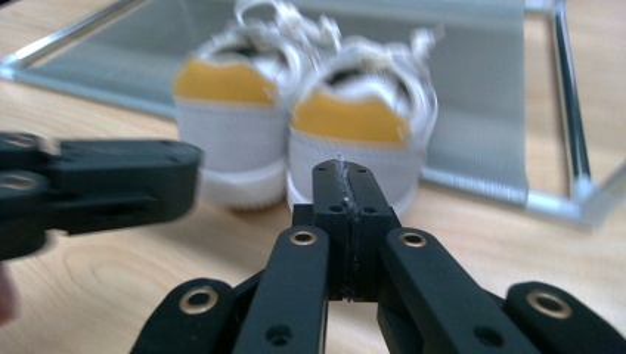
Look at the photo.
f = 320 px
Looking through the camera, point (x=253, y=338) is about 46 mm away.
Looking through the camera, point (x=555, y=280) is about 151 mm away.
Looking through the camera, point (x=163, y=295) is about 158 mm away.
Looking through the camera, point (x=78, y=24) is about 359 mm away.
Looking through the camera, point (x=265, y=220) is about 182 mm away.
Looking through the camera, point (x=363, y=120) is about 115 mm away.
